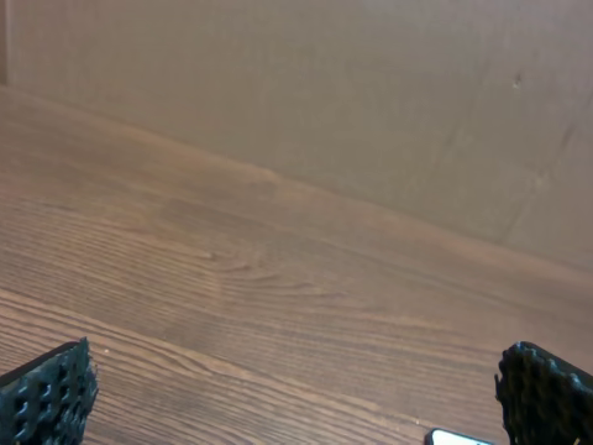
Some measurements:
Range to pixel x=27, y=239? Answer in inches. about 13.6in
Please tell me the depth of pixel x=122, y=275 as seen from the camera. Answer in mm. about 342mm
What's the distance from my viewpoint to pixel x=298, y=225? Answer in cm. about 50.3cm
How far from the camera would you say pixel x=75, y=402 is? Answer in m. about 0.082m
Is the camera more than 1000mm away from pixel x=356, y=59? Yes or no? no
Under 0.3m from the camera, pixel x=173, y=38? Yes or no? no
